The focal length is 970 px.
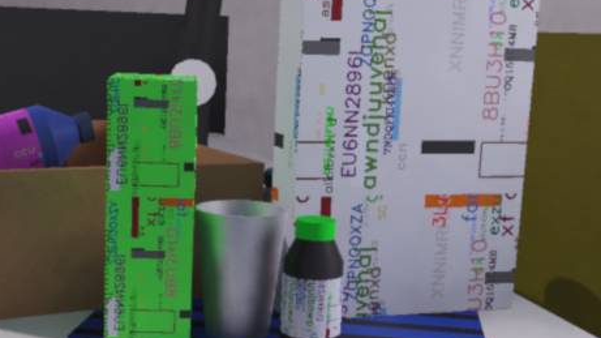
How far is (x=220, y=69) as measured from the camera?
2.21m

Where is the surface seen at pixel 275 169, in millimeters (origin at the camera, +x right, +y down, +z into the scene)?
(-21, 0, 826)

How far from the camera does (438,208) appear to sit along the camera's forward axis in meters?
0.83

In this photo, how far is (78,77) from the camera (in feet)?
6.98

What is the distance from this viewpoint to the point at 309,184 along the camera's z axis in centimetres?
78.7

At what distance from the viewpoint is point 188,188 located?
0.70 meters

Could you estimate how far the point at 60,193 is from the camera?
77.2 centimetres

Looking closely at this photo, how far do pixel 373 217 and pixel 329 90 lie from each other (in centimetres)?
11.4

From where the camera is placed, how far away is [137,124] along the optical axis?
0.69 metres

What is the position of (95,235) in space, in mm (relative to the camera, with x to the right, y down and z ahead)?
(-170, 55, 793)

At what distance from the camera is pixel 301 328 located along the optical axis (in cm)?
70.7

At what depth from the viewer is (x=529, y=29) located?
83.8cm

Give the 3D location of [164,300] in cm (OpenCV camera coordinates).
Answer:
(-10.0, 9.7, 70.8)
